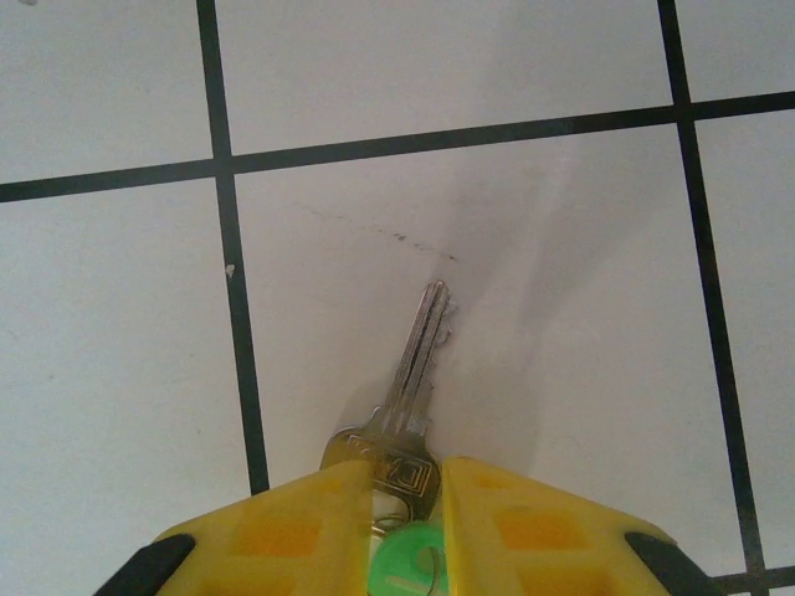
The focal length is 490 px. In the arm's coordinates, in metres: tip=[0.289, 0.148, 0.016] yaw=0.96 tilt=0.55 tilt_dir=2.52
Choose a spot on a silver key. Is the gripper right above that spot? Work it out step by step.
Silver key: pixel (420, 360)
Spot straight below the gripper: (407, 476)
Offset right in the image ~ 0.003 m
Offset up in the image ~ 0.023 m
Image right, in the arm's axes = (cos(yaw), sin(yaw)) = (cos(0.96), sin(0.96)) = (0.574, 0.819)
Image up, in the arm's axes = (-sin(yaw), cos(yaw)) = (-0.819, 0.574)
Move = offset right * image right + offset up * image up = 0.003 * (0.574, 0.819) + 0.023 * (-0.819, 0.574) = (-0.017, 0.016) m
Goal = tip + move = (0.289, 0.148) + (-0.017, 0.016) = (0.272, 0.164) m
Distance to move = sqrt((-0.017)**2 + 0.016**2) = 0.023 m
Lined up (within 0.02 m)? 0.023 >= 0.02, so no
